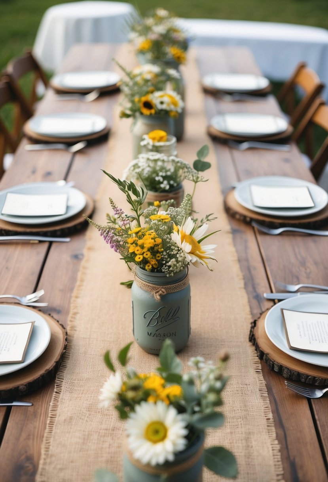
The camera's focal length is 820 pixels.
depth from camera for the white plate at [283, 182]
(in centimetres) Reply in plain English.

Roughly 205 cm from the viewpoint.

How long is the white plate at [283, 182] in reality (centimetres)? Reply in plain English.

Probably 23 cm.

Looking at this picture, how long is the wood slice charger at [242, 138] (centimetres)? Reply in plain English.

around 23 cm

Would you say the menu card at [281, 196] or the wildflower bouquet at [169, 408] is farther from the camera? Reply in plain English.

The menu card is the more distant one.

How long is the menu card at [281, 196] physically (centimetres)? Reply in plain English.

Estimated 15 cm.

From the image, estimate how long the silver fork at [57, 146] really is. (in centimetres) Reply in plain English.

That's around 17 cm.

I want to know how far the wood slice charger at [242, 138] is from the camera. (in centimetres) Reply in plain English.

Its depth is about 234 cm.

